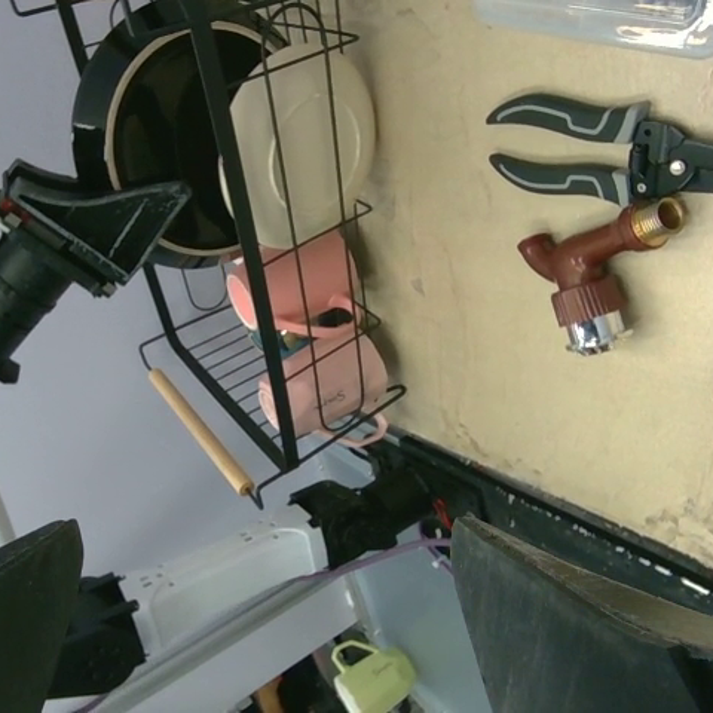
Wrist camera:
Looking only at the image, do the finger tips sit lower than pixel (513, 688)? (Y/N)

N.

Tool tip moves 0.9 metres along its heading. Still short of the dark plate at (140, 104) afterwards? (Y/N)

N

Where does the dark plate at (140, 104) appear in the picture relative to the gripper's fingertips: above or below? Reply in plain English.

In the picture, the dark plate at (140, 104) is above the gripper's fingertips.

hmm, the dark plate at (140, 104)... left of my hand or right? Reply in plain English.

Hmm, left.

